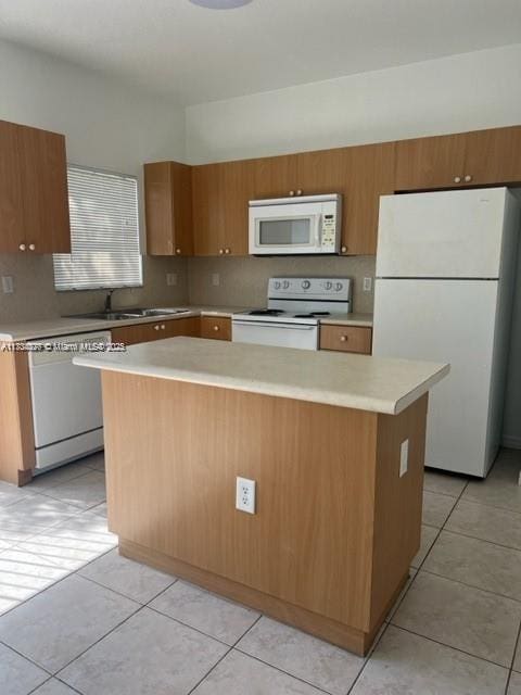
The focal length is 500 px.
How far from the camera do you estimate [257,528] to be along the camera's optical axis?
1.78 meters

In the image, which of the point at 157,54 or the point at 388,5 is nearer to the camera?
the point at 388,5

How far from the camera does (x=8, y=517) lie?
2.60 metres

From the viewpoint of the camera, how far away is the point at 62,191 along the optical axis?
3244 millimetres

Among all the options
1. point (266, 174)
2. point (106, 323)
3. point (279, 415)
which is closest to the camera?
point (279, 415)

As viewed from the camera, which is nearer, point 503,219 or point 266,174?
point 503,219

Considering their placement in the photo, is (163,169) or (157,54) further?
(163,169)

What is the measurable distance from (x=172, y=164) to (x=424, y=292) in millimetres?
2374

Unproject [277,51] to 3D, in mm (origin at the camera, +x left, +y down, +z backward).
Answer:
(-114, -2005, -3391)

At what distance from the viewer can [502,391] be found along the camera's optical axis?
3.47 meters

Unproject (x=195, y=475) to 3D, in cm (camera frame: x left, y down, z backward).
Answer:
(25, 49, -191)

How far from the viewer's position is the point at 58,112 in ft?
11.7

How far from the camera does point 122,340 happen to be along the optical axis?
3428 millimetres

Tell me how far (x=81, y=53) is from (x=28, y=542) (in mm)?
3129

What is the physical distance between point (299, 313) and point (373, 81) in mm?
1841

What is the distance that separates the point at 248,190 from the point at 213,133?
921mm

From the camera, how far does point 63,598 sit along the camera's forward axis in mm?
1962

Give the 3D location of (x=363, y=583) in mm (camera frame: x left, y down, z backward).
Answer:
(-327, 753, -1597)

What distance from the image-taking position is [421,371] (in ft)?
5.62

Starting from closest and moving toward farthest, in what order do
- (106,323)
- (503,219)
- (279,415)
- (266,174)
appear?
(279,415) < (503,219) < (106,323) < (266,174)

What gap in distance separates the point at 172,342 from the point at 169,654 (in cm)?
125

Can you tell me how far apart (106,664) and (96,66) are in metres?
3.78

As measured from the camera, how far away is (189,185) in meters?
4.34
